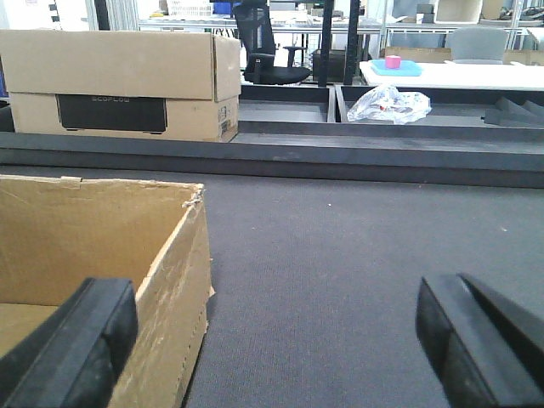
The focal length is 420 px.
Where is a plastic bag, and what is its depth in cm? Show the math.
Location: (390, 103)
Endpoints: (355, 102), (431, 106)
Size in pixels = √((431 − 355)² + (106 − 102)²) = 76 px
True size ≈ 27.7 cm
Distance = focal length × true size ÷ size in pixels = 420 × 27.7 ÷ 76 = 153.1 cm
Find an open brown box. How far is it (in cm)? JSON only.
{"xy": [85, 238], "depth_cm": 49.1}
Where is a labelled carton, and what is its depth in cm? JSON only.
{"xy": [119, 82], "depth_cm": 87.2}
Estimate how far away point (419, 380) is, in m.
0.46
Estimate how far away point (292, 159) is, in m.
0.89
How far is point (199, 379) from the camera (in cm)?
45.7
